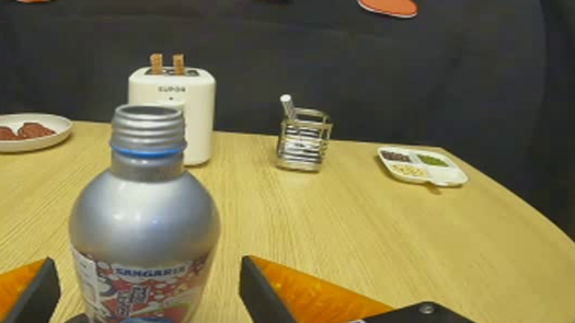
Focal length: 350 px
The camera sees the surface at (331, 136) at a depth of 915 millimetres.
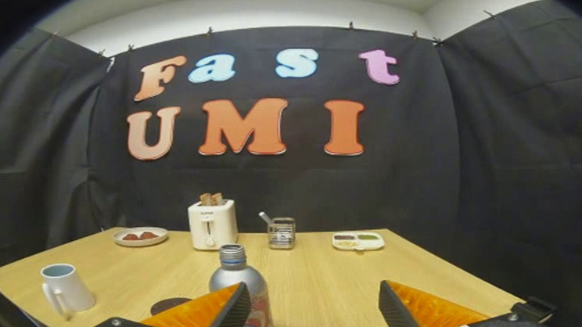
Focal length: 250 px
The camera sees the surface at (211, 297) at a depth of 118 millimetres.
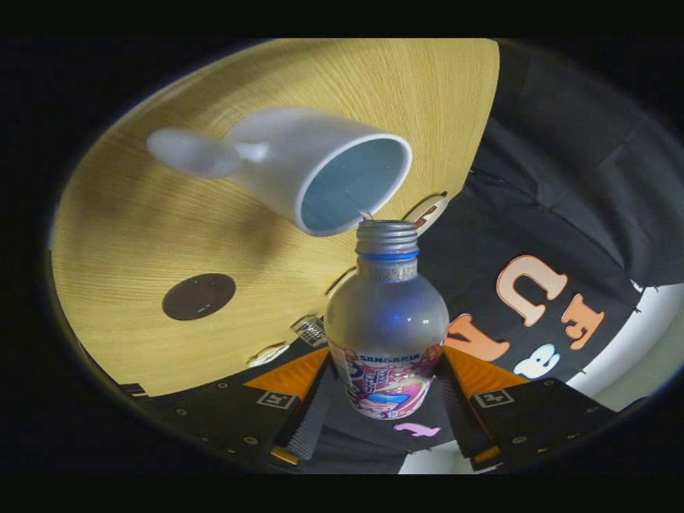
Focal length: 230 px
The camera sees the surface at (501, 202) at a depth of 759 millimetres.
